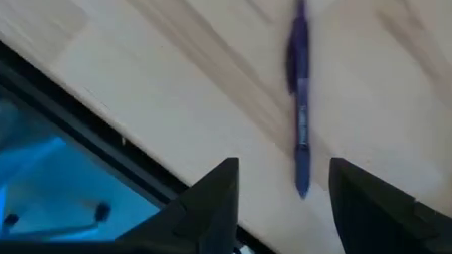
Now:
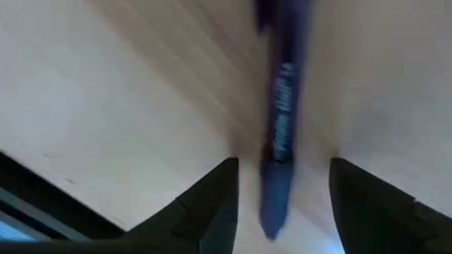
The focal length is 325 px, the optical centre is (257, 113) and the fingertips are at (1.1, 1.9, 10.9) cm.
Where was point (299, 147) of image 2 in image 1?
[311, 142]
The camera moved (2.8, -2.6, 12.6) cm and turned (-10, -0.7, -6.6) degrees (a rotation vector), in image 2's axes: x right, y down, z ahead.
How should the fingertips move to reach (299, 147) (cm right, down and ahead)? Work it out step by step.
Same point in image 1: (311, 142)
Lens distortion: small
Corrected for the turn = (311, 142) rotated by (10, 0.7, 6.6) degrees = (315, 92)
Shift in y = 92 - 147 = -55 px
Pixels from centre = 92 - 113 = -21 px
Depth = (focal length · move down - pixels from centre · move ahead) / shift = (325 · (-2.6) - (-21) · 12.6) / (-55) = (-845 - (-264.6)) / (-55) = -580.4 / (-55) = 10.6 cm
Right of the camera = (x - centre x) · depth / focal length = (299 - 257) · 10.6 / 325 = 1.4 cm
Down from the camera = (y - centre y) · depth / focal length = (147 - 113) · 10.6 / 325 = 1.1 cm
Offset = (right, down, depth) - fingertips = (1.4, 1.1, 10.6) - (1.1, 1.9, 10.9) = (0.3, -0.8, -0.3) cm
Is that point where the fingertips would close? yes
